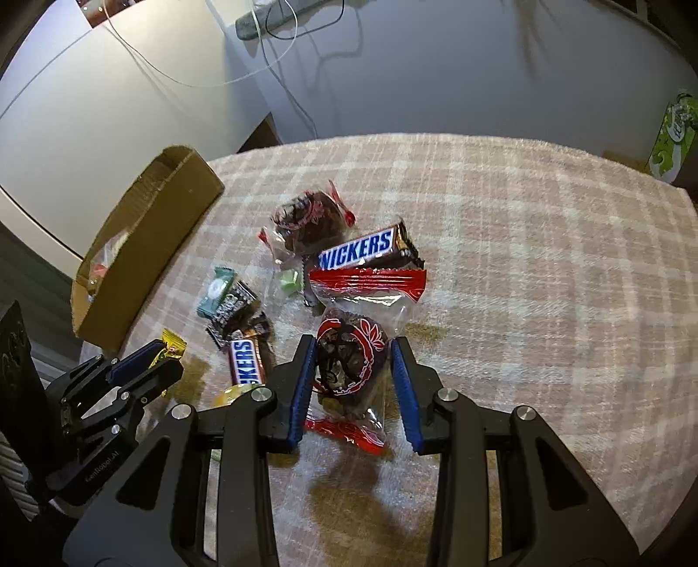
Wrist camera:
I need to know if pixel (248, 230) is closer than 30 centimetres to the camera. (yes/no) Yes.
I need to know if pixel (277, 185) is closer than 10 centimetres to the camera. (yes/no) No.
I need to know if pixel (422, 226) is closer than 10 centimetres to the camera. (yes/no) No.
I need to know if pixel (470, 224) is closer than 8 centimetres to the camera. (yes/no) No.
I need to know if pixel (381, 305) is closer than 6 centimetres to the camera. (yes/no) No.
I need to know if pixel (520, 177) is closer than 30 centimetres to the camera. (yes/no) Yes.
